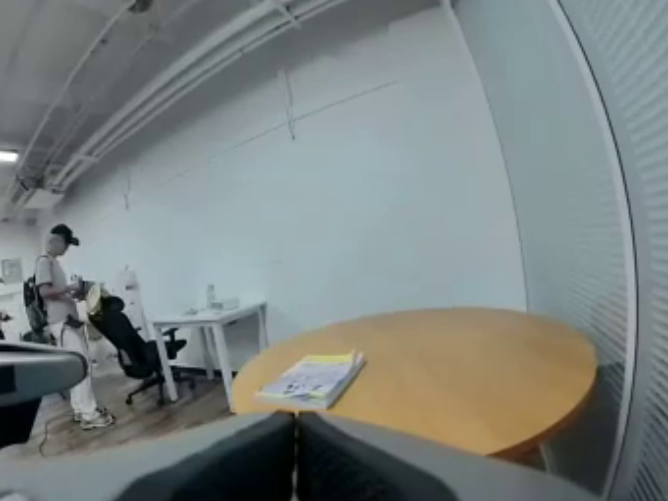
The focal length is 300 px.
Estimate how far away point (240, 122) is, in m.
2.552
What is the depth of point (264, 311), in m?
2.561
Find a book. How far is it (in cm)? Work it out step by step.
Position in the image: (317, 380)
Edges: (261, 388), (353, 379)
Apparent size = sqrt((353 - 261)^2 + (388 - 379)^2) = 92 px
Physical size ≈ 22.4 cm
Distance from the camera = focal length * physical size / apparent size = 300 * 22.4 / 92 = 73.0 cm
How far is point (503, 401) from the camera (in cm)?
43.4
